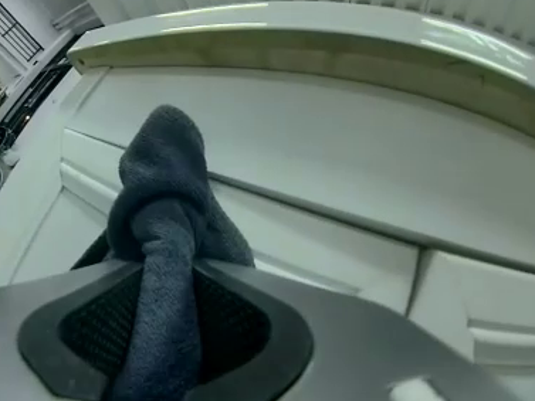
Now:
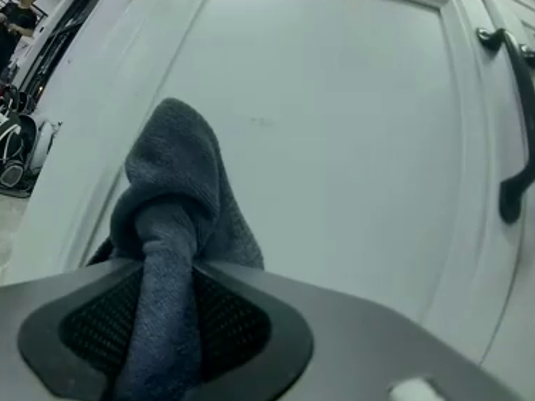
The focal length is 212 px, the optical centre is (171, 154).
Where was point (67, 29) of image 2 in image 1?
[59, 67]
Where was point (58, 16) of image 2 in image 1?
[54, 52]
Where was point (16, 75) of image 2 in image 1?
[3, 104]
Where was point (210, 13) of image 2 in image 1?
[45, 233]
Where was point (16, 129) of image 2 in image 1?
out of view
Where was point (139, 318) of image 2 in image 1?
on the gripper
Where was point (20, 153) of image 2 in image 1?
out of view
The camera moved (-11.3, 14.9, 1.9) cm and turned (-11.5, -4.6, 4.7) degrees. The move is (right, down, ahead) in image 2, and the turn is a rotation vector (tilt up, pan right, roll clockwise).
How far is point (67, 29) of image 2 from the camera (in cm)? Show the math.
Match in image 1: (59, 67)
Lens distortion: too large to triangulate
Depth by eye ≈ 433.4 cm
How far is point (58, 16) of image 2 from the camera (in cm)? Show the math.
Match in image 1: (54, 52)
Lens distortion: too large to triangulate
Depth by eye ≈ 495.7 cm
